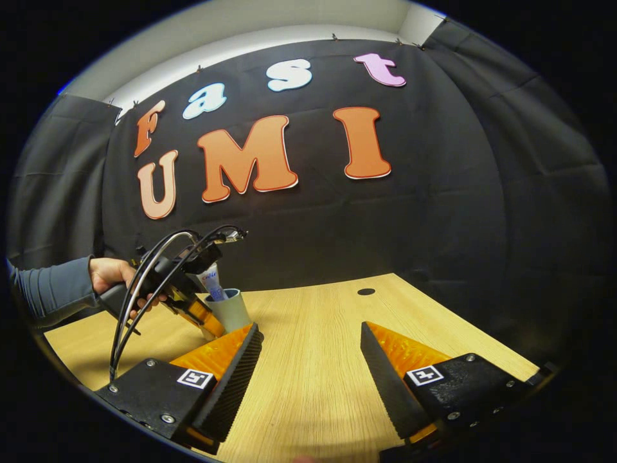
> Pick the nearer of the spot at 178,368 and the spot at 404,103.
The spot at 178,368
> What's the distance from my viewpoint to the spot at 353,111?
0.578m
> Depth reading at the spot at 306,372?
0.237m
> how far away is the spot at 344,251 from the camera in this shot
0.656m
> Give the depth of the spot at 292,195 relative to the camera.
0.649m
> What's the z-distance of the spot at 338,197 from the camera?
0.631m
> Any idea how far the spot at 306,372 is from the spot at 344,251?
0.465m
